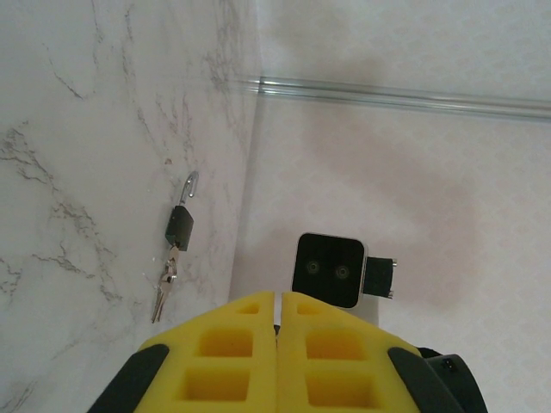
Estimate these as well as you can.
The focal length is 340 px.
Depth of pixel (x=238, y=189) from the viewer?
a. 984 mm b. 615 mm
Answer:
b. 615 mm
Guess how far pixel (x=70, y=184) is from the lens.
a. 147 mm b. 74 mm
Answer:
a. 147 mm
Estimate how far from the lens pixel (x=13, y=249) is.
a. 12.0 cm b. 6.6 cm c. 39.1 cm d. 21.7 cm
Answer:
a. 12.0 cm
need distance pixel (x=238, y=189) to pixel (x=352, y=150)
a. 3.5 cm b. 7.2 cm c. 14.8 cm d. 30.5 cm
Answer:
d. 30.5 cm
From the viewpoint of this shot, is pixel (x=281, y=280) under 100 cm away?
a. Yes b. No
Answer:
a. Yes
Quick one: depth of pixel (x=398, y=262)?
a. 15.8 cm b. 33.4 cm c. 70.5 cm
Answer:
c. 70.5 cm
